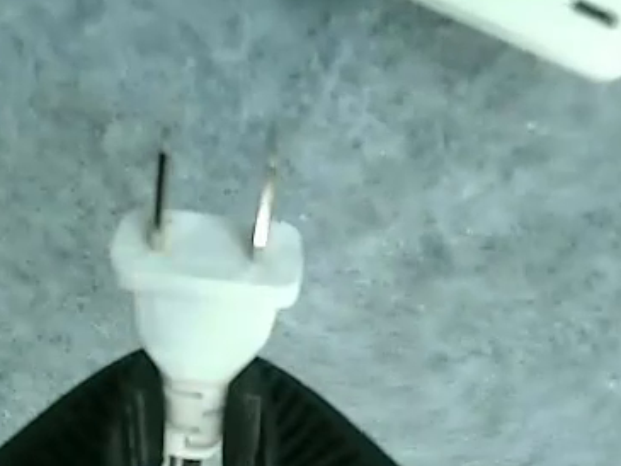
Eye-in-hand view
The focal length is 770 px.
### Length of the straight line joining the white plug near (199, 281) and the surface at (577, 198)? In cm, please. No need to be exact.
roughly 8 centimetres

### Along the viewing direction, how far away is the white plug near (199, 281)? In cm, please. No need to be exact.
I'd say 10 centimetres.

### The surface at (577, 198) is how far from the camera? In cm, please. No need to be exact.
I'd estimate 15 centimetres.

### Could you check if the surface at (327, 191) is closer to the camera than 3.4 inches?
Nope.

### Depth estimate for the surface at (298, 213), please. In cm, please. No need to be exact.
That's 16 centimetres.

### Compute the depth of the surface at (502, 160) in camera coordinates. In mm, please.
150 millimetres, roughly.

